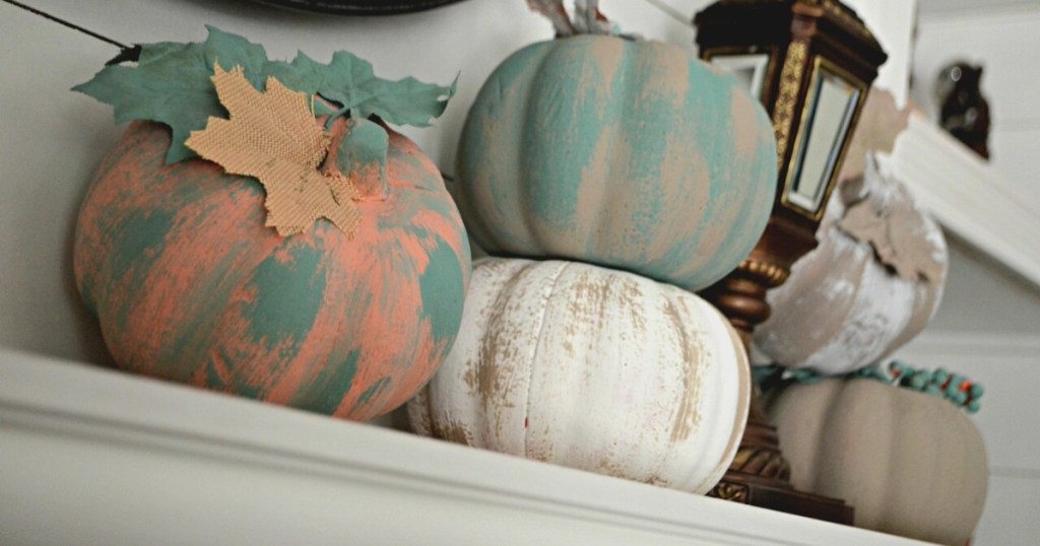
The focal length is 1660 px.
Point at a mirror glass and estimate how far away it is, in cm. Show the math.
Position in the image: (822, 137)
Opposite edges: (803, 208), (837, 75)
Span in the image = √((837 − 803)² + (208 − 75)²) = 137 px
Real span ≈ 9.0 cm
Depth = focal length × real span / span in the image = 1660 × 9.0 / 137 = 109.1 cm
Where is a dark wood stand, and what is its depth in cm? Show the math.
Position in the image: (762, 436)
Opposite edges: (770, 218), (776, 509)
Span in the image = √((776 − 770)² + (509 − 218)²) = 291 px
Real span ≈ 18.6 cm
Depth = focal length × real span / span in the image = 1660 × 18.6 / 291 = 106.1 cm
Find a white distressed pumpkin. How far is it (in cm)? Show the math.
Position in the image: (592, 373)
Opposite edges: (451, 351), (744, 402)
Span in the image = √((744 − 451)² + (402 − 351)²) = 297 px
Real span ≈ 15.2 cm
Depth = focal length × real span / span in the image = 1660 × 15.2 / 297 = 85.0 cm
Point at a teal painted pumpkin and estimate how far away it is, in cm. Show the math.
Position in the image: (269, 284)
Opposite edges: (76, 247), (460, 316)
Span in the image = √((460 − 76)² + (316 − 247)²) = 390 px
Real span ≈ 16.6 cm
Depth = focal length × real span / span in the image = 1660 × 16.6 / 390 = 70.7 cm
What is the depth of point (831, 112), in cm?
108.8
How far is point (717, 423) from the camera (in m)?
0.87
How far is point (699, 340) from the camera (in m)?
0.86
